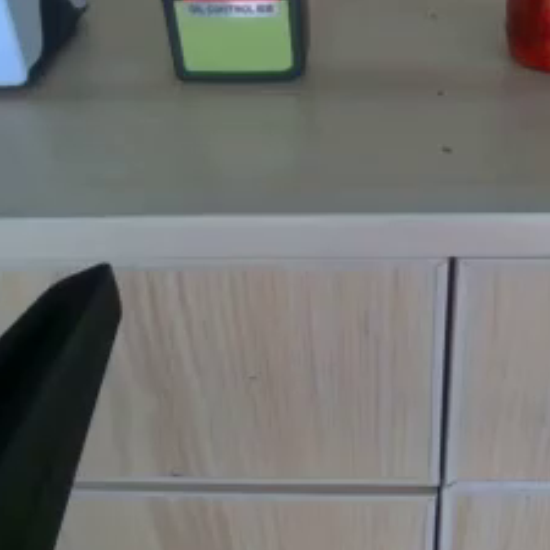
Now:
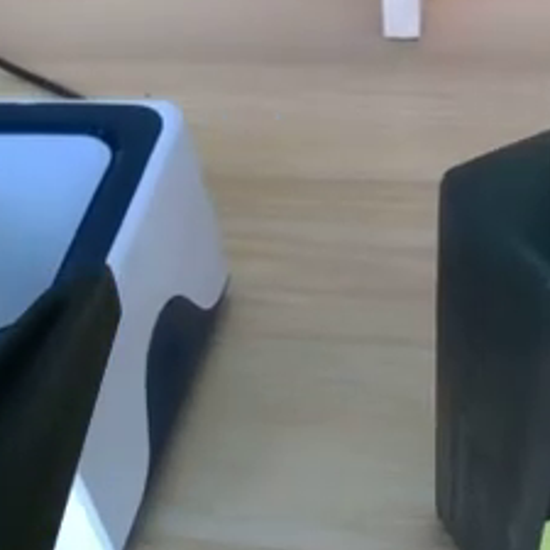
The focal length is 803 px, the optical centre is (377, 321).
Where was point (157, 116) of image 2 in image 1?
out of view
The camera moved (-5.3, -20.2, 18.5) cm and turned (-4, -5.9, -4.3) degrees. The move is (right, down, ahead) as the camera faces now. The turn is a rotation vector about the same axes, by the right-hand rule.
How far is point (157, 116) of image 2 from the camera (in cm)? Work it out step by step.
Same point in image 1: out of view, so can't triangulate
Depth: about 21.1 cm
